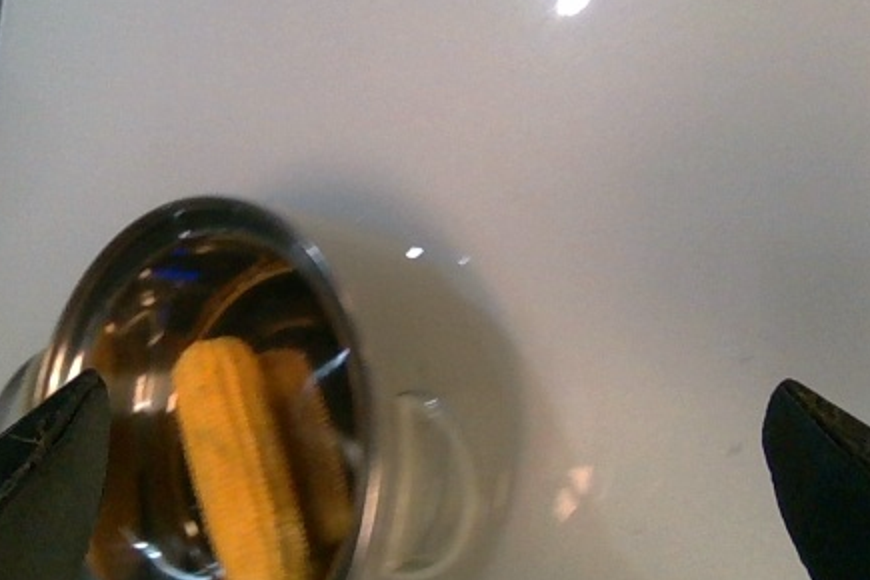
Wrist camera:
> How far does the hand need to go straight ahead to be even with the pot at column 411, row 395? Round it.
about 20 centimeters
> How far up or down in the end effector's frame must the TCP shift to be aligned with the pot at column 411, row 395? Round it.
18 centimeters down
